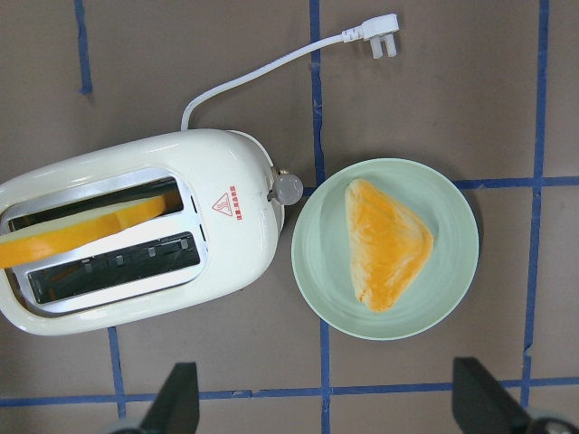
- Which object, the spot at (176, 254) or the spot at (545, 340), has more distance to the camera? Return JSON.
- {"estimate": "spot at (545, 340)"}
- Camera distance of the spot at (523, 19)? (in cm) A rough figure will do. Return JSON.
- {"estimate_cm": 43}
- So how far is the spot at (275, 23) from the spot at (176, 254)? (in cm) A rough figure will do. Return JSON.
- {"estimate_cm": 26}
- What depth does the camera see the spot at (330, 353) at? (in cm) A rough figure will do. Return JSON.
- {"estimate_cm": 49}
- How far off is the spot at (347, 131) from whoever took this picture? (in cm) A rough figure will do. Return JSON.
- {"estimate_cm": 45}
